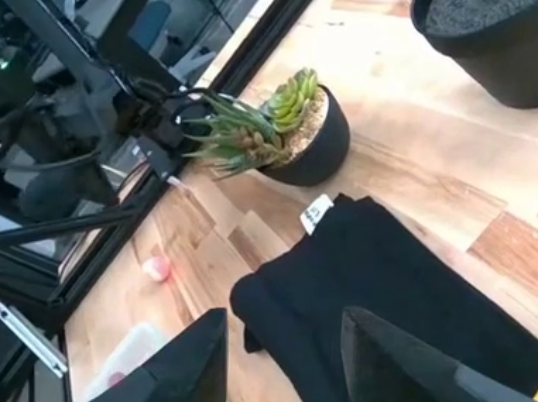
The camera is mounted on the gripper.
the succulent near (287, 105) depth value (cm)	43.0
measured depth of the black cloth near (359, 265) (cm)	36.8
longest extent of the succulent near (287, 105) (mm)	62
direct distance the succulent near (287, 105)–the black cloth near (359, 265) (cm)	16.9
